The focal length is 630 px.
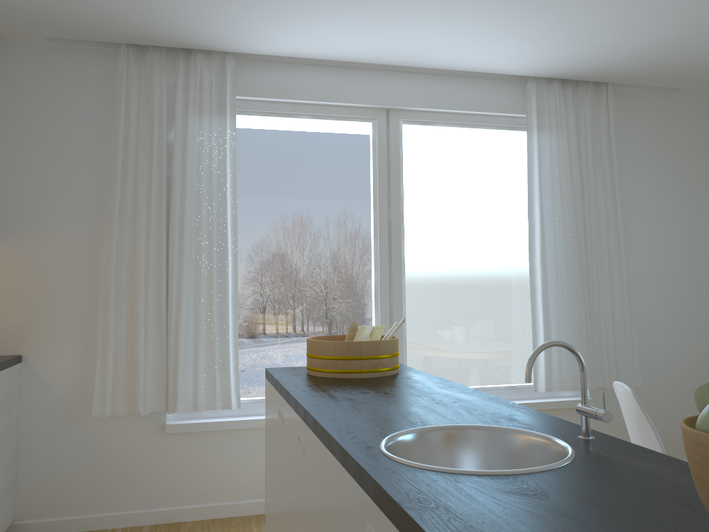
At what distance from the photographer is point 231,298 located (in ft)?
12.1

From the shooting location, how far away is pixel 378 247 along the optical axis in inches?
159

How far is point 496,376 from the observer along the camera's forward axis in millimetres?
4246

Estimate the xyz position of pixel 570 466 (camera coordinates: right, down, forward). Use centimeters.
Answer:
(40, 37, 120)

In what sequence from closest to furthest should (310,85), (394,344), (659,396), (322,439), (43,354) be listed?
(322,439) < (394,344) < (43,354) < (310,85) < (659,396)

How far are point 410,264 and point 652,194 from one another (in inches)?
73.9

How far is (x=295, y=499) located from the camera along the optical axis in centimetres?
196

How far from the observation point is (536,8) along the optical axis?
315cm

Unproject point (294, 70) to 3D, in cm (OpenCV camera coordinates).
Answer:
(-38, -122, 389)

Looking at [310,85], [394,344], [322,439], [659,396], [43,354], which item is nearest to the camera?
[322,439]

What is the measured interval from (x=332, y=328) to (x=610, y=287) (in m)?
1.91

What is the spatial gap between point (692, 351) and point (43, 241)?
432 centimetres

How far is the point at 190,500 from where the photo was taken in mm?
3642

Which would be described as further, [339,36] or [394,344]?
[339,36]

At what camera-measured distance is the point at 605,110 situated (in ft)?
14.4

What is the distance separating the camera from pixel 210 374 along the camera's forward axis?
11.8 feet

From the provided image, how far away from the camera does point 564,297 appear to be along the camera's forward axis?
417 cm

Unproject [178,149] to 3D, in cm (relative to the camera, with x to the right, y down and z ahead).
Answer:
(-102, -67, 361)

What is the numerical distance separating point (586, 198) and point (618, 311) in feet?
2.60

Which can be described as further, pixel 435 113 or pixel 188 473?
pixel 435 113

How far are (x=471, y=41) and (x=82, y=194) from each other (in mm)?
2386

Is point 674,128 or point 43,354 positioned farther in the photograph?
point 674,128

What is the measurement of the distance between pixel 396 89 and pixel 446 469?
326cm
